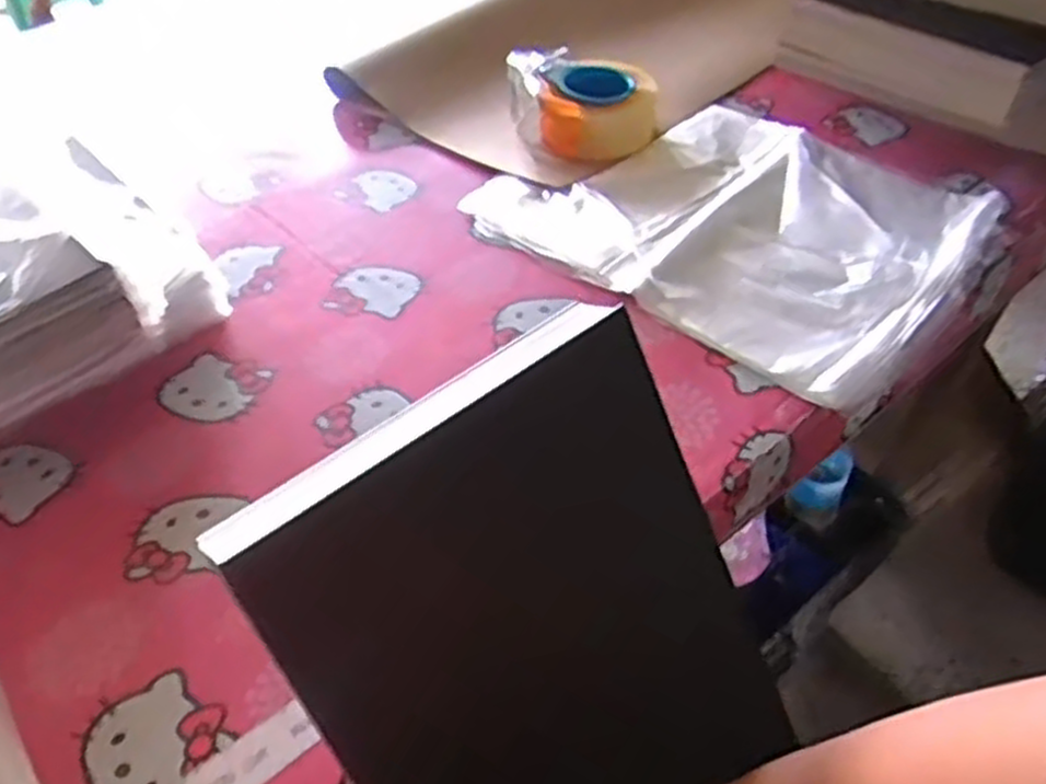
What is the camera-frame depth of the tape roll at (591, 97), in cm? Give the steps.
Edge pixels: (516, 104), (658, 104)
Actual size across the line of sight ≈ 15.0 cm
Size in pixels = 658 - 516 = 142 px
Focal length ≈ 870 px
Distance from the camera = focal length × actual size / size in pixels = 870 × 15.0 / 142 = 91.9 cm
